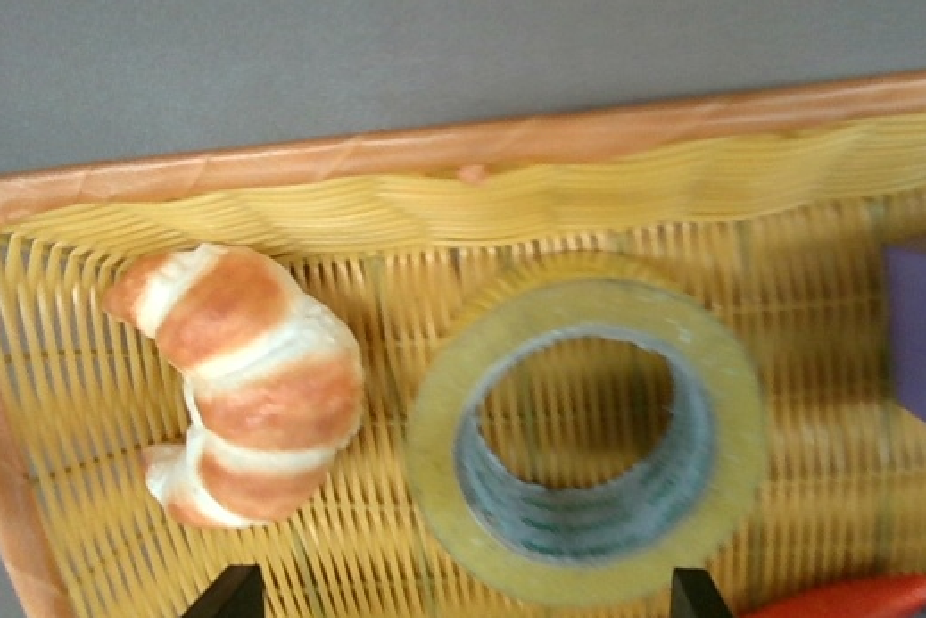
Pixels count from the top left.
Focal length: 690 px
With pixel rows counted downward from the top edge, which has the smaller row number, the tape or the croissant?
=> the croissant
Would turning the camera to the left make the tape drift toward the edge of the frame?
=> yes
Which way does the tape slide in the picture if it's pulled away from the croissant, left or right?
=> right
